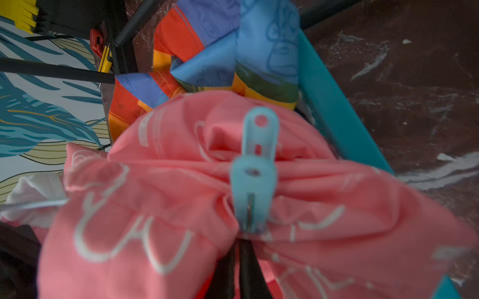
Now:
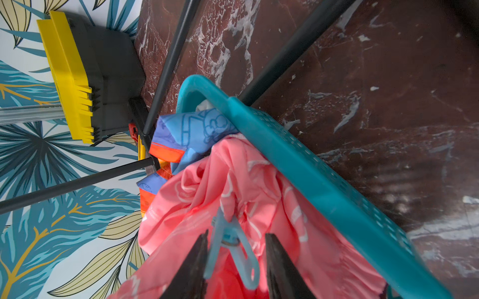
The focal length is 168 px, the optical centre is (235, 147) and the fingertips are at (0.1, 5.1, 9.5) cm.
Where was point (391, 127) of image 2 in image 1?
[406, 83]
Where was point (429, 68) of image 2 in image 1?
[462, 32]
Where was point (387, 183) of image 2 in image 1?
[381, 137]
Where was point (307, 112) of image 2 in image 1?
[331, 55]
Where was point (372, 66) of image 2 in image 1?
[414, 17]
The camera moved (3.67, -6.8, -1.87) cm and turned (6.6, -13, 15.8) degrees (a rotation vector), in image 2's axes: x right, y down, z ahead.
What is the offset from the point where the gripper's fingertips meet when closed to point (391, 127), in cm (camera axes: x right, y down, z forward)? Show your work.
Match in image 1: (406, 83)
Lens distortion: small
With the camera's turn undone = (406, 83) rotated by (-6.6, 13, -15.8) degrees = (461, 29)
Shift in y = 29 - 127 = -98 px
Pixels from centre = 29 - 147 = -118 px
Depth = (focal length × move down - pixels from centre × move ahead) / shift = (168 × (-6.8) - (-118) × (-1.87)) / (-98) = (-1142.4 - 220.66) / (-98) = -1363.06 / (-98) = 13.9 cm
Right of the camera ≈ 12.9 cm
Down from the camera ≈ -1.5 cm
Offset = (right, down, depth) - fingertips = (12.9, -1.5, 13.9) - (0.1, 5.1, 9.5) = (12.8, -6.6, 4.4) cm
Between the fingers? no
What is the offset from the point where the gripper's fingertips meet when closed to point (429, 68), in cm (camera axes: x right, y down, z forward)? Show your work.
Match in image 1: (462, 32)
Lens distortion: small
With the camera's turn undone = (462, 32) rotated by (-6.6, 13, -15.8) degrees = (518, -56)
Shift in y = -56 - 68 = -124 px
Pixels from centre = -56 - 147 = -203 px
Depth = (focal length × move down - pixels from centre × move ahead) / shift = (168 × (-6.8) - (-203) × (-1.87)) / (-124) = (-1142.4 - 379.61) / (-124) = -1522.01 / (-124) = 12.3 cm
Right of the camera ≈ 14.3 cm
Down from the camera ≈ -5.3 cm
Offset = (right, down, depth) - fingertips = (14.3, -5.3, 12.3) - (0.1, 5.1, 9.5) = (14.2, -10.4, 2.8) cm
Between the fingers? no
